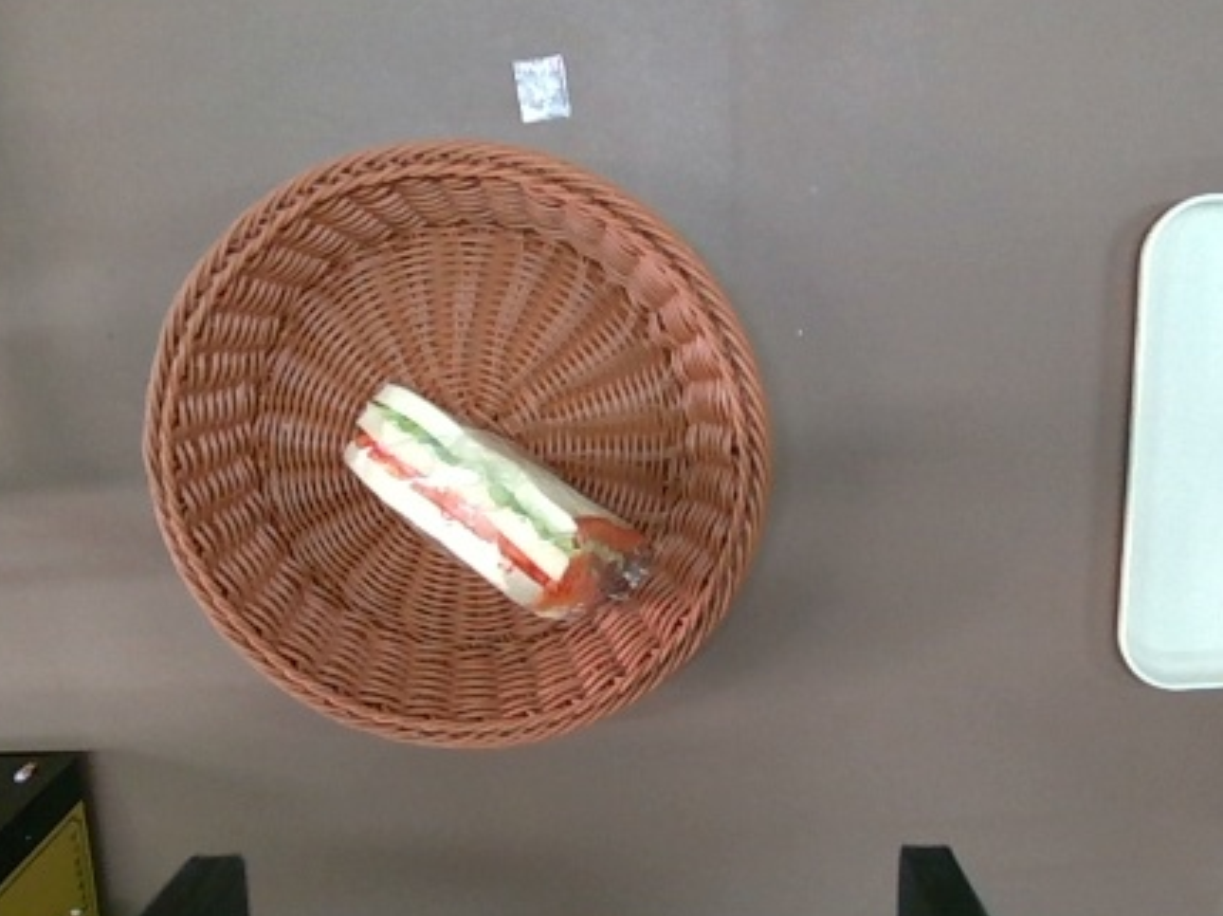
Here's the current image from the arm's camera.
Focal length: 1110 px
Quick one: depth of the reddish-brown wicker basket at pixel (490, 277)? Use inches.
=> 21.5 inches
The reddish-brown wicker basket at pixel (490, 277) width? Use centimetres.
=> 29.2 centimetres
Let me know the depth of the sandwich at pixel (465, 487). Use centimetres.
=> 48.9 centimetres
